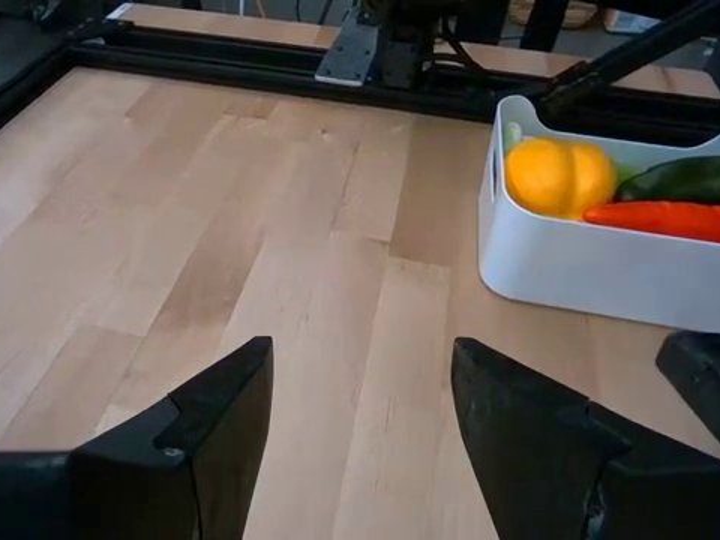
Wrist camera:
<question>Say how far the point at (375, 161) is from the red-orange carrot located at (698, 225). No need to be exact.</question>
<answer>approx. 24 centimetres</answer>
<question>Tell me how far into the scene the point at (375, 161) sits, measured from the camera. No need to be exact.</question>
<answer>approx. 44 centimetres</answer>
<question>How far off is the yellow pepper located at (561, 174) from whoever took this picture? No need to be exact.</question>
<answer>approx. 30 centimetres</answer>
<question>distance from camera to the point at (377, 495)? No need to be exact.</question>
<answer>approx. 25 centimetres</answer>
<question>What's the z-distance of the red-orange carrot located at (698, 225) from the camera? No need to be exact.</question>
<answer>approx. 28 centimetres</answer>
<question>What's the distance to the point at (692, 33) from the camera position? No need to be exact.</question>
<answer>approx. 41 centimetres</answer>
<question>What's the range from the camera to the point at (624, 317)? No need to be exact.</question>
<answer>approx. 33 centimetres</answer>
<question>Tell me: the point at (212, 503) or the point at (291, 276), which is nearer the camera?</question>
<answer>the point at (212, 503)</answer>
